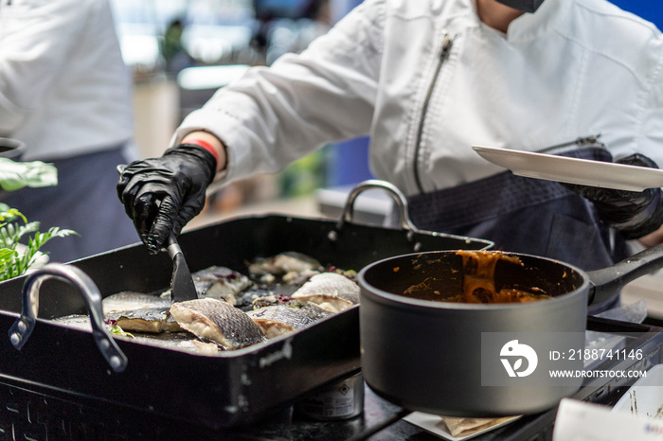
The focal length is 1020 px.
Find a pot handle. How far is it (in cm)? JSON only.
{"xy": [89, 299], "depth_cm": 93.6}
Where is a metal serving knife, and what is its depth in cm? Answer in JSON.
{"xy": [180, 273], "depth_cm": 124.8}
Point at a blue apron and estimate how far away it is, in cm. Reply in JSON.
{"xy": [526, 219], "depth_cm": 141.2}
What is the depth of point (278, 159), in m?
1.61
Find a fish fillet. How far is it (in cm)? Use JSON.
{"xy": [217, 323], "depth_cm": 109.0}
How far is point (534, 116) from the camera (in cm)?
139.6
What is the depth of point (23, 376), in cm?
104.3
